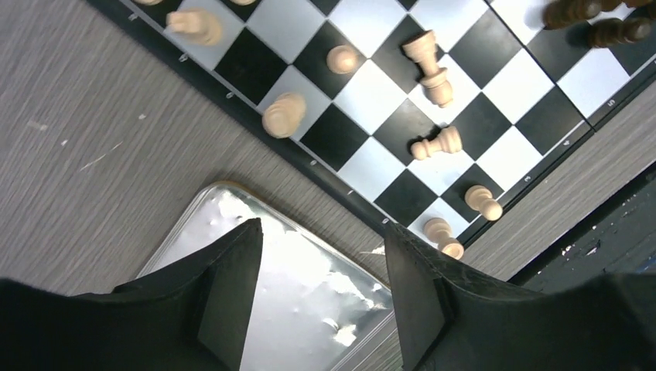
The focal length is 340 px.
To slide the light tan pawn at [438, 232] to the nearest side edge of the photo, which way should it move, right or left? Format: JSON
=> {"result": "right"}
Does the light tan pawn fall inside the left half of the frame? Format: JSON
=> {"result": "no"}
